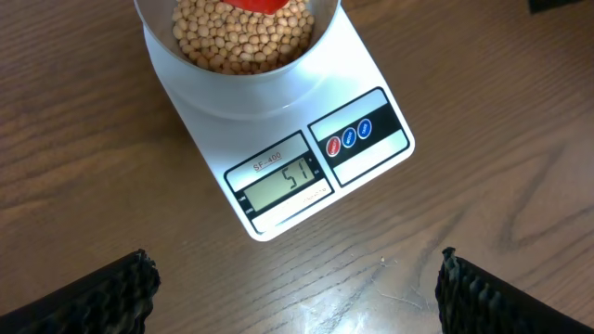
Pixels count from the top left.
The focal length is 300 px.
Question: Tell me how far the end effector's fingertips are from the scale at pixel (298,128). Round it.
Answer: Something like 15 cm.

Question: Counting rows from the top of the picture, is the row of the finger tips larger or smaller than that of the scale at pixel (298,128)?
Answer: The row number is larger for the finger tips.

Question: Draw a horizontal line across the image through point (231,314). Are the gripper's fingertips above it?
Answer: Yes.

